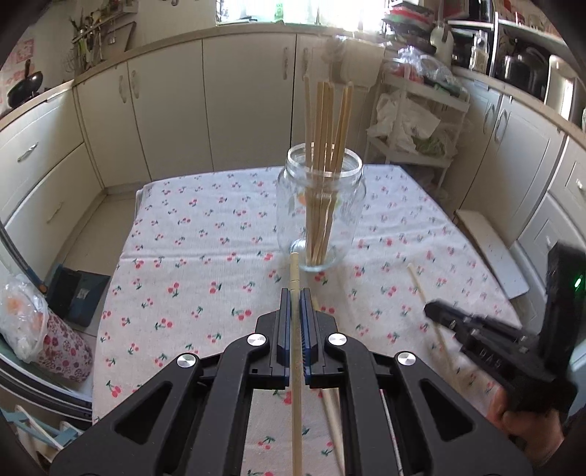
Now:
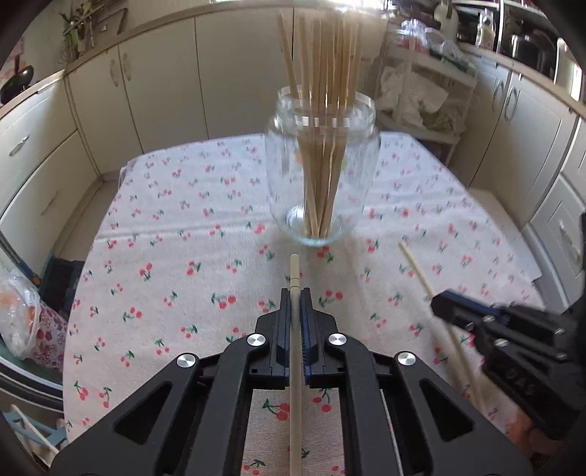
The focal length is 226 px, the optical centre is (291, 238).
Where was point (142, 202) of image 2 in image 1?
[164, 227]
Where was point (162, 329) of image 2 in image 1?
[191, 336]
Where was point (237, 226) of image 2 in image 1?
[250, 254]
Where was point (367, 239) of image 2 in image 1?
[355, 266]
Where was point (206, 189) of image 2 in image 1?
[221, 220]
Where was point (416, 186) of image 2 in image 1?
[401, 217]
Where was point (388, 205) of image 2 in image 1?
[375, 236]
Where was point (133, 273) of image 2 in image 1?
[162, 290]
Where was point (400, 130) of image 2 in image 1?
[393, 160]
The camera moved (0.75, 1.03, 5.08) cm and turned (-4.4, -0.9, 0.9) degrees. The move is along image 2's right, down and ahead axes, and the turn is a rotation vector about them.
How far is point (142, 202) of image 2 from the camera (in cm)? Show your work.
Same point in image 1: (164, 227)
Lens distortion: too large to triangulate
Estimated depth ≈ 23.0 cm
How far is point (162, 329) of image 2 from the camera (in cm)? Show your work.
Same point in image 1: (191, 336)
Lens distortion: too large to triangulate
Estimated depth ≈ 13.9 cm
